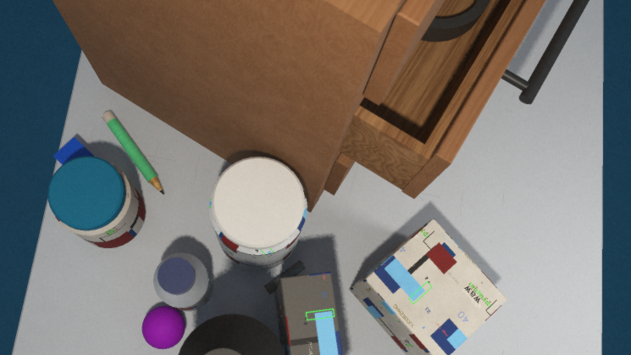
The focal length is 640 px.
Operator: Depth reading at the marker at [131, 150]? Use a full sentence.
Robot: The distance between the lens and the marker at [131, 150] is 25.4 inches.
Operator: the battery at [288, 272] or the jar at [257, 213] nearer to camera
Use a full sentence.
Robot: Of the jar at [257, 213] and the battery at [288, 272], the one nearer the lens is the jar.
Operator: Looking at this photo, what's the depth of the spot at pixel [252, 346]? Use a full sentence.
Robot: The depth of the spot at pixel [252, 346] is 15.8 inches.
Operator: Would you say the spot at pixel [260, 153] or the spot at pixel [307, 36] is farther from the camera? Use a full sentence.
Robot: In terms of distance to the camera, between the spot at pixel [260, 153] and the spot at pixel [307, 36] the larger belongs to the spot at pixel [260, 153].
